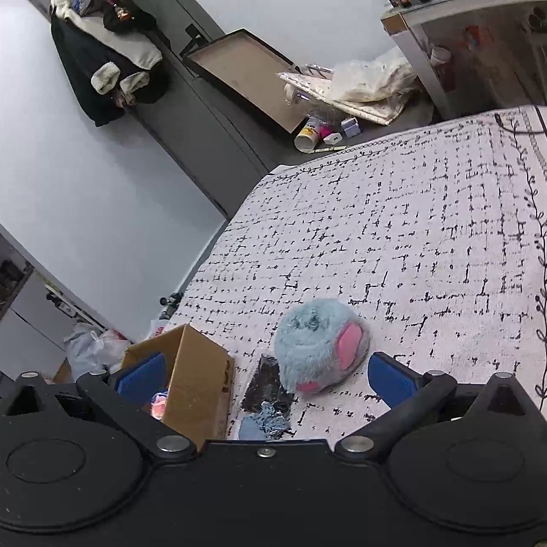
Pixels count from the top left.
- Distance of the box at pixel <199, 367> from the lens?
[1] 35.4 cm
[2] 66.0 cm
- 1
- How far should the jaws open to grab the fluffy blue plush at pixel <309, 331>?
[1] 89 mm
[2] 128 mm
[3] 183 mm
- 1
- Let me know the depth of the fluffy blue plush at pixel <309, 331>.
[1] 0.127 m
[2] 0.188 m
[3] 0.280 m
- 3
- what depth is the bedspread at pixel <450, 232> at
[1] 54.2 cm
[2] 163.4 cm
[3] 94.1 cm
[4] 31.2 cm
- 4
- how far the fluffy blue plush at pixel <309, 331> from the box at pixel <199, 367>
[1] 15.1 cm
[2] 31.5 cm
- 1
